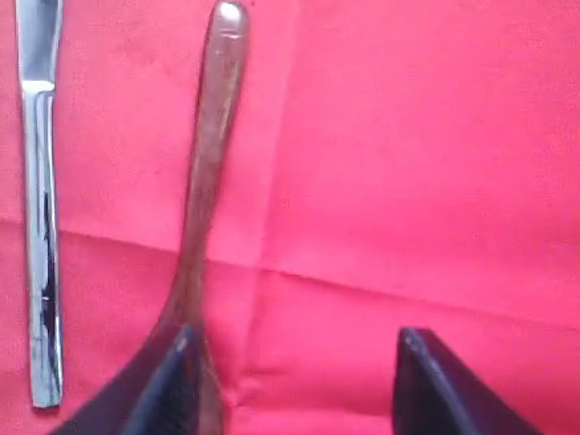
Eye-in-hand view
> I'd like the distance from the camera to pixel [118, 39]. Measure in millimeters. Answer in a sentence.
From where the picture was taken, pixel [118, 39] is about 234mm away.
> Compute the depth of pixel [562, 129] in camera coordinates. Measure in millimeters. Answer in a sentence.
The camera depth at pixel [562, 129] is 250mm.
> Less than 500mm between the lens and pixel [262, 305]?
yes
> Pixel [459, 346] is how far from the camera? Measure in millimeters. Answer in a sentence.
Pixel [459, 346] sits 245mm from the camera.
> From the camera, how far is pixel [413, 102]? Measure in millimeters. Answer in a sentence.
The range from the camera to pixel [413, 102] is 245mm.
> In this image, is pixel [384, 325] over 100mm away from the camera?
yes
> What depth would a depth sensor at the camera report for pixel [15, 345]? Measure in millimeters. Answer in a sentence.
The camera depth at pixel [15, 345] is 229mm.
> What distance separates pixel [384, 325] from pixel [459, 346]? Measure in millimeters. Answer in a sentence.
Pixel [459, 346] lies at a distance from pixel [384, 325] of about 30mm.
